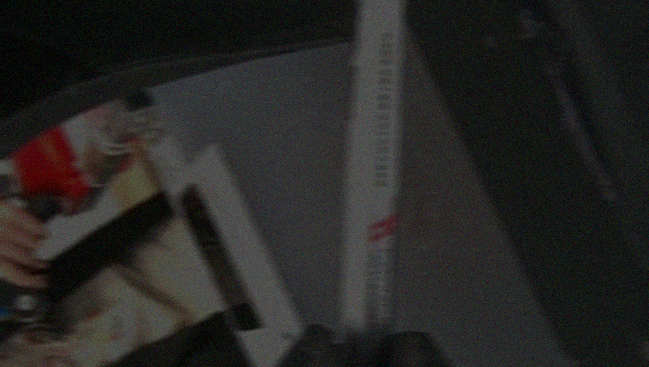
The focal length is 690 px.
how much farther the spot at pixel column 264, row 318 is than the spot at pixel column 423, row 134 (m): 0.260
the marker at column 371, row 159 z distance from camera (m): 0.140
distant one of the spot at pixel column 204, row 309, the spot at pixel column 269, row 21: spot at pixel column 204, row 309
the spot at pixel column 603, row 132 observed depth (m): 0.278
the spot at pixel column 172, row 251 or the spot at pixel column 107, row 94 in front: spot at pixel column 107, row 94
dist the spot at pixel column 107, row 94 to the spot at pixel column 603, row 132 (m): 0.200
